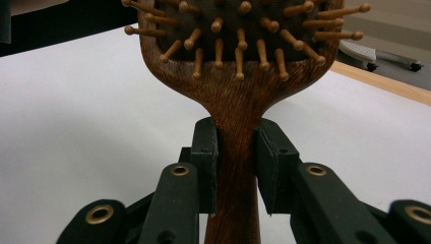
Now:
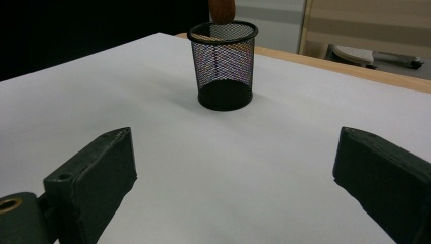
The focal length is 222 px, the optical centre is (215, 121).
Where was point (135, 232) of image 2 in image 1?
hidden
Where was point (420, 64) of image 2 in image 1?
[420, 67]
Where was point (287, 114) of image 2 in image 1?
[305, 120]
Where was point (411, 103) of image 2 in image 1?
[425, 118]
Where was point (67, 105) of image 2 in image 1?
[81, 90]
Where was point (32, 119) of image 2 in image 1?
[46, 103]
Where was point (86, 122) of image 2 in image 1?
[104, 111]
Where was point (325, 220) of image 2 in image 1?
hidden
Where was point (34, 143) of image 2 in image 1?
[51, 130]
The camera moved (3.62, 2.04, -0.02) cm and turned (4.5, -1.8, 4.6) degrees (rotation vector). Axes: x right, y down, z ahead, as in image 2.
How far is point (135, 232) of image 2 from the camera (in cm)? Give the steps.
In image 1: hidden, so can't triangulate
Estimated depth ≈ 17.7 cm
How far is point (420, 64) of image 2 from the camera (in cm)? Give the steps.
In image 1: (420, 67)
Lens distortion: small
Corrected for the turn = (420, 67) rotated by (-4.5, 1.8, -4.6) degrees = (425, 67)
Shift in x = 425 − 420 = 5 px, too small to triangulate
Estimated depth ≈ 164.0 cm
